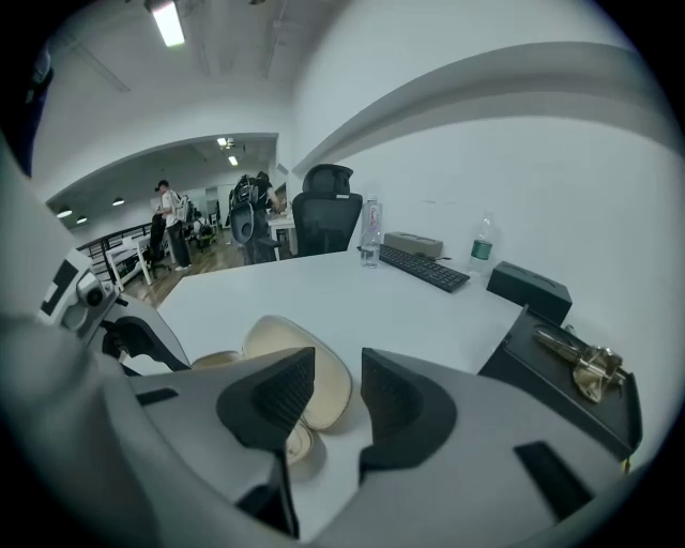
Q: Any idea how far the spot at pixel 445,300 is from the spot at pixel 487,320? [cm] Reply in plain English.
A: Around 10.6cm, point to point.
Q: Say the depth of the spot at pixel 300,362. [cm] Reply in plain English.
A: It's roughly 8.3cm from the lens.
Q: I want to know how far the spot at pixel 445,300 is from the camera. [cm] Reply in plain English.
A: Approximately 34.9cm.
